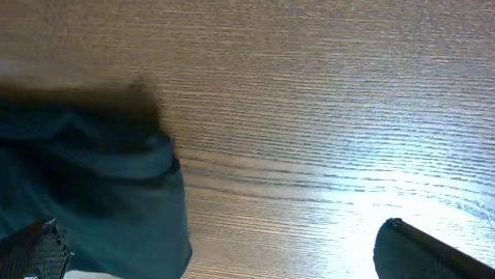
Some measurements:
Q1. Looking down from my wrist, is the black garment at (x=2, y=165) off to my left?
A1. Yes.

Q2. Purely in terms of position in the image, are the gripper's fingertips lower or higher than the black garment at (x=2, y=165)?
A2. Lower.

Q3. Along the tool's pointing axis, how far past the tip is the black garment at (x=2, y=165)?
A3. Roughly 10.1 centimetres.

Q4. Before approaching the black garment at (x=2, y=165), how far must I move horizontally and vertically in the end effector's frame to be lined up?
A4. Left by 13.4 centimetres, then down by 4.3 centimetres.

